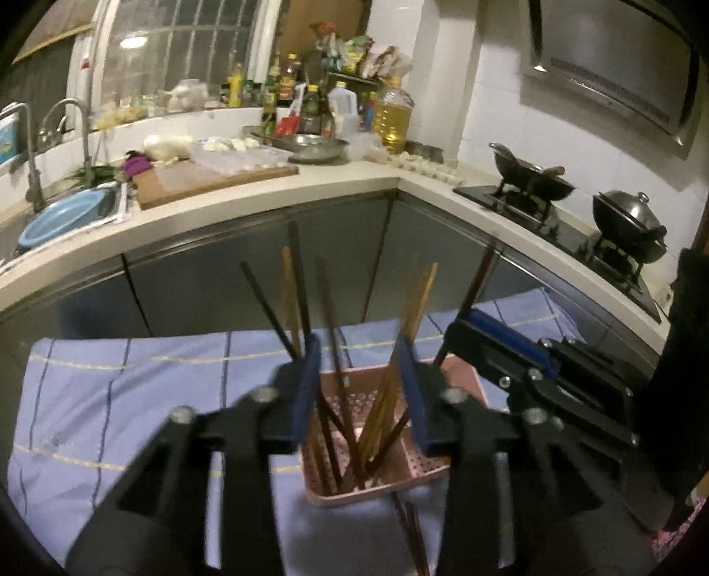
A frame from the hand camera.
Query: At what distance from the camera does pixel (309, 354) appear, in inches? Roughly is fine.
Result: 4 in.
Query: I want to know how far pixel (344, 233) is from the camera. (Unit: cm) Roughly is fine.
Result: 76 cm.
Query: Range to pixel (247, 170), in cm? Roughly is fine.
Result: 54 cm.
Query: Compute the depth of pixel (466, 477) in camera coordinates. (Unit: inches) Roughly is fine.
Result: 2 in.
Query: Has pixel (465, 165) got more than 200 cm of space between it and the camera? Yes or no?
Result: No.
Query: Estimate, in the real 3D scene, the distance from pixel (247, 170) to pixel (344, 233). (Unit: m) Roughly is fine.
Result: 0.32 m.
